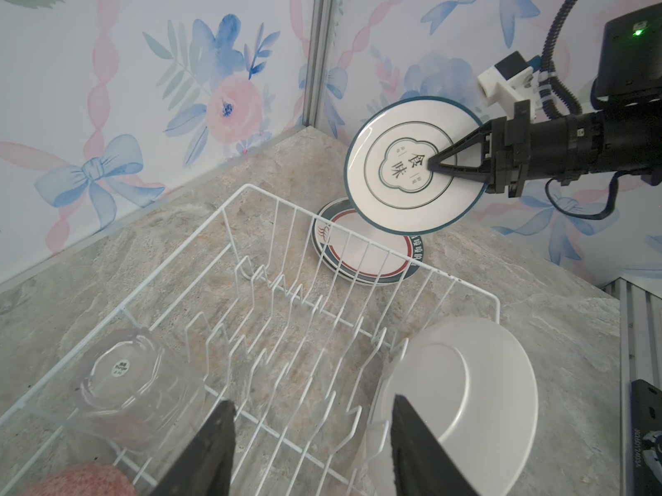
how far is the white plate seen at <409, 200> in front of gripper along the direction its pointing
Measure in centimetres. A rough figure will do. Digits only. 30
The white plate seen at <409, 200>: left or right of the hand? right
